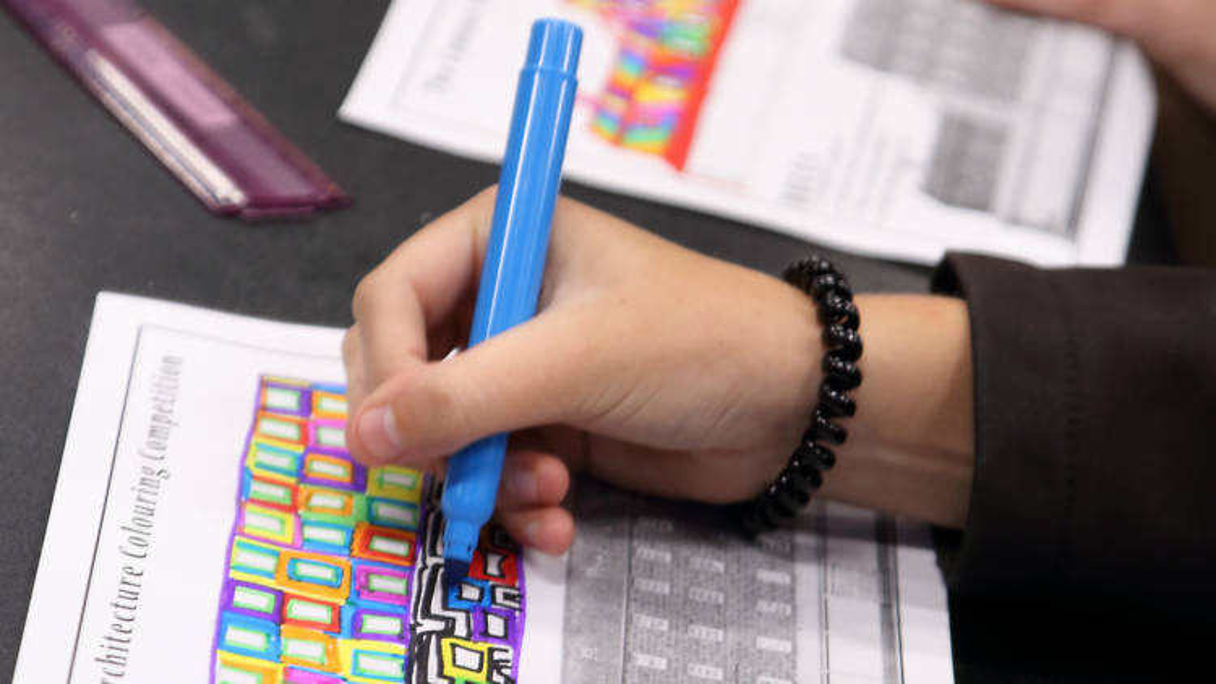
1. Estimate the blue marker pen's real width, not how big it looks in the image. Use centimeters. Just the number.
1.2
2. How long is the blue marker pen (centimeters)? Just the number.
12.8
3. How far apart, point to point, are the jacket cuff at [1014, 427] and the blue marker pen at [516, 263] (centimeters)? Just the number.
12.4
